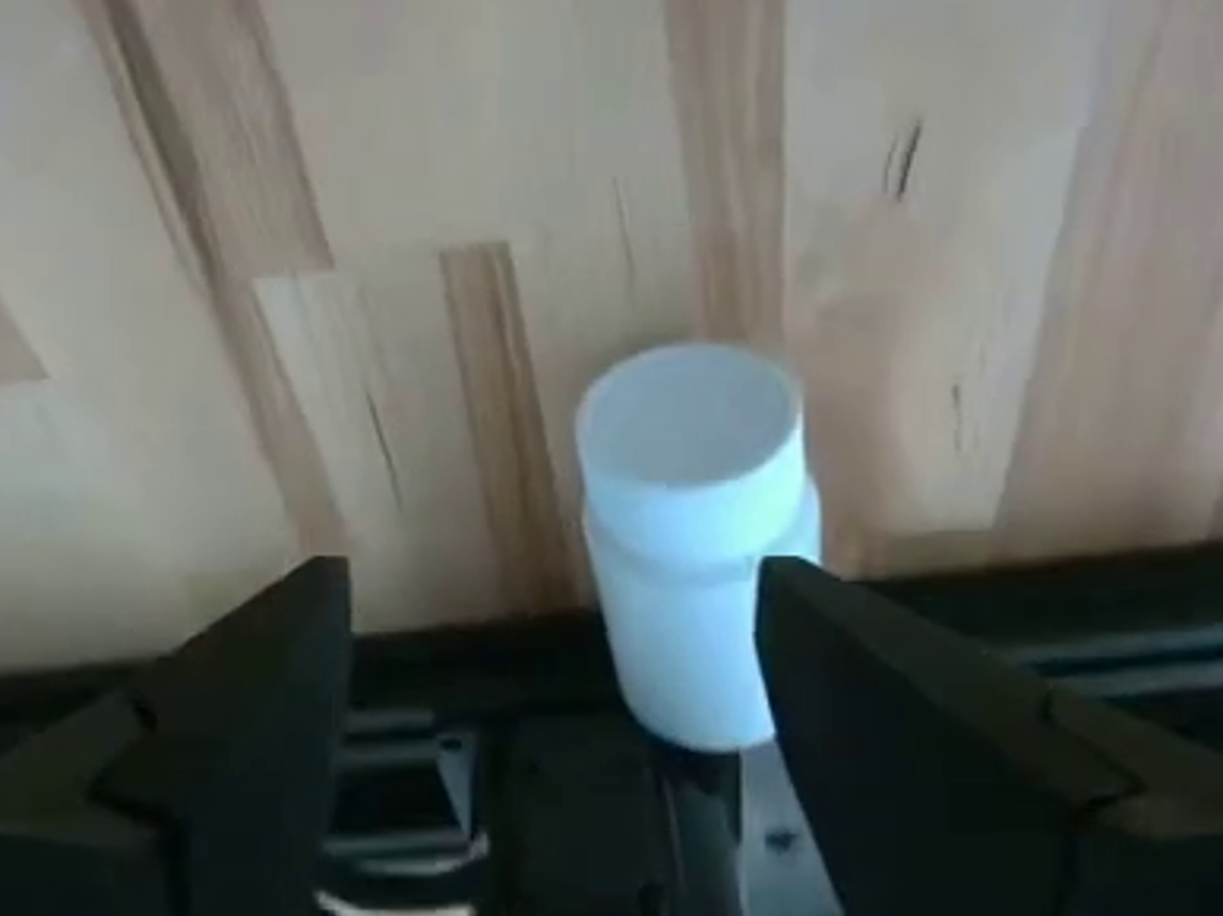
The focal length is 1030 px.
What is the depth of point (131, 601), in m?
0.229
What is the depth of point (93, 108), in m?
0.154
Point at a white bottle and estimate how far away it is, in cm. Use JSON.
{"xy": [699, 491], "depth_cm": 15.2}
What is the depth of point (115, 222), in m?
0.167
